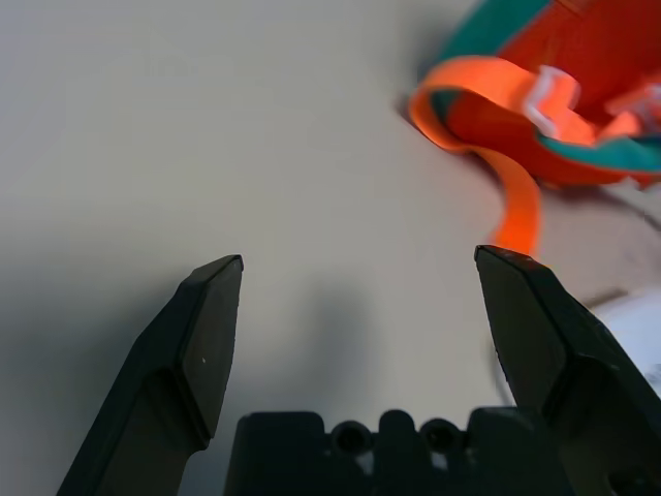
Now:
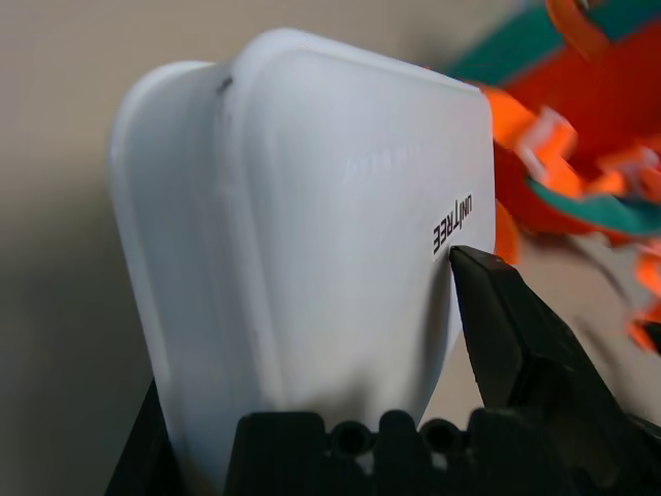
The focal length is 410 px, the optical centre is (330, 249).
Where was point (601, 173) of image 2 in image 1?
[612, 117]
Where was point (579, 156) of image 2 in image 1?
[587, 105]
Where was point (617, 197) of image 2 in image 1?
[632, 138]
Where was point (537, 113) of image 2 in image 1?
[536, 72]
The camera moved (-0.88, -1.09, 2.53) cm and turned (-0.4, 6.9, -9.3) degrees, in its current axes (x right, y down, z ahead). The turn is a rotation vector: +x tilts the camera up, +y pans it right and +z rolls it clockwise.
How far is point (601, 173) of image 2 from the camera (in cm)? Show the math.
Match in image 1: (612, 117)
Lens distortion: small
Corrected for the turn = (612, 117) rotated by (0.4, -6.9, 9.3) degrees = (561, 164)
Shift in x = 561 - 601 = -40 px
Pixels from centre = 561 - 330 = 231 px
Depth = (focal length * move right - pixels from centre * move ahead) / shift = (410 * (-0.88) - 231 * 2.53) / (-40) = (-360.8 - 584.43) / (-40) = -945.23 / (-40) = 23.6 cm
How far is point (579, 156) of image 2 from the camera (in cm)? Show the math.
Match in image 1: (587, 105)
Lens distortion: small
Corrected for the turn = (587, 105) rotated by (0.4, -6.9, 9.3) degrees = (542, 148)
Shift in x = 542 - 579 = -37 px
Pixels from centre = 542 - 330 = 212 px
Depth = (focal length * move right - pixels from centre * move ahead) / shift = (410 * (-0.88) - 212 * 2.53) / (-37) = (-360.8 - 536.36) / (-37) = -897.16 / (-37) = 24.2 cm
